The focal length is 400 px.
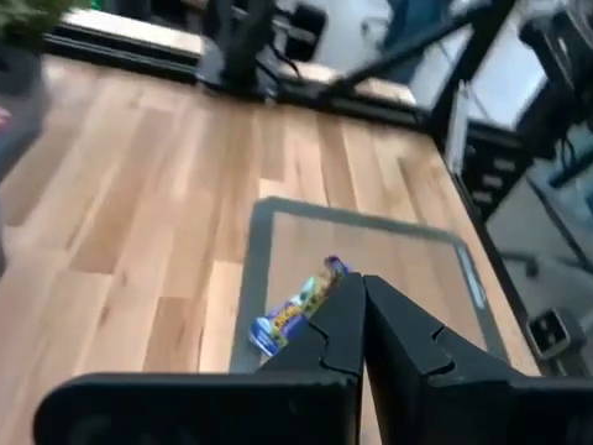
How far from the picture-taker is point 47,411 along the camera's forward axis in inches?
1.39

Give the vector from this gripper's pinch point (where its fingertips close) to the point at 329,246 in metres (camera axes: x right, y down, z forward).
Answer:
(0.022, 0.010, 0.388)

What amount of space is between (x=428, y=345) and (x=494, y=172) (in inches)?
34.95

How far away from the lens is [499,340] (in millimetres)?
447

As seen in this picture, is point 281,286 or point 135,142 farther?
point 135,142

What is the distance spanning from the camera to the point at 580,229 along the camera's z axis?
2.373 m

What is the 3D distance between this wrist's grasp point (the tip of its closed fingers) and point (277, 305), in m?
0.320

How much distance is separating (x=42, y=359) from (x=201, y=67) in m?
0.512

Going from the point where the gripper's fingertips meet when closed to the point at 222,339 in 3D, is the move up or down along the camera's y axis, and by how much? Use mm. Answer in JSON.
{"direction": "down", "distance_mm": 89}

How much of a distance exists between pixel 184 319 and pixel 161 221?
0.425 ft

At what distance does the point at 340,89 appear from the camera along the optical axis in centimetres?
71.7

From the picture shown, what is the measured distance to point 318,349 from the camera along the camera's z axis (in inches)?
2.53

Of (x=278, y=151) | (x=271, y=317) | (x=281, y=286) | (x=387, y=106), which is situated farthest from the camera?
(x=387, y=106)

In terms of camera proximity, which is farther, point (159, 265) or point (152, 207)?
point (152, 207)

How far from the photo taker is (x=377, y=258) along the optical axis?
0.500 metres

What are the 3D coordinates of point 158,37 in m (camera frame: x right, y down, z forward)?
(-0.252, -0.340, 0.759)

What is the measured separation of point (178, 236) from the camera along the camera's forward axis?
45.5 cm

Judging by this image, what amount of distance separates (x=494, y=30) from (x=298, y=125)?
361 millimetres

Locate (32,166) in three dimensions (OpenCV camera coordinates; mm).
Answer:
(-300, -64, 482)

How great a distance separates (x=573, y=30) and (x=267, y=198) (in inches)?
27.07

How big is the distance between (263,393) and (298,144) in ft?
2.060

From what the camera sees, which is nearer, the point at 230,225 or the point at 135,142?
the point at 230,225

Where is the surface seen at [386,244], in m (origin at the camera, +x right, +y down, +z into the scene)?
(0.119, 0.029, 0.523)

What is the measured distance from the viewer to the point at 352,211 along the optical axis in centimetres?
55.4

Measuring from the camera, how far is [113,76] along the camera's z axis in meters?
0.660

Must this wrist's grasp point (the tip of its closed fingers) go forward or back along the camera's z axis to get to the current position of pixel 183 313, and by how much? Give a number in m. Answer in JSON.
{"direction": "forward", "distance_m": 0.282}

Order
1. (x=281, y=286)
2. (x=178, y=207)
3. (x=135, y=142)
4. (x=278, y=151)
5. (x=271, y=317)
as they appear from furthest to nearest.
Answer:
(x=278, y=151)
(x=135, y=142)
(x=178, y=207)
(x=281, y=286)
(x=271, y=317)
